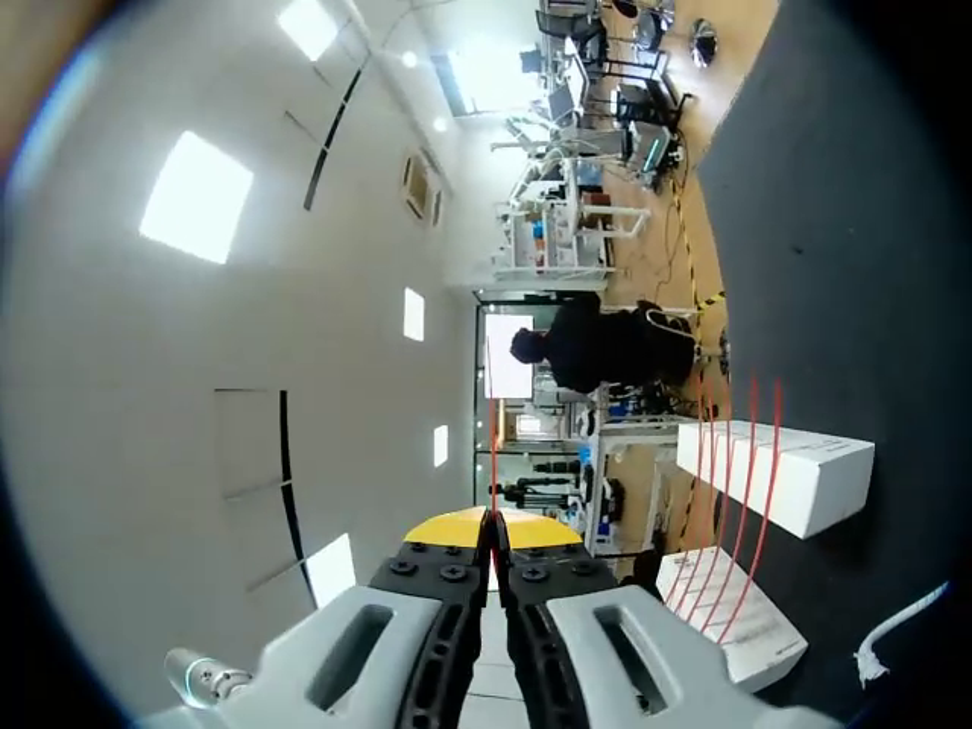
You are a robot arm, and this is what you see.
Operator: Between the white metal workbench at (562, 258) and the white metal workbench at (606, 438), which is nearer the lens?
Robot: white metal workbench at (606, 438)
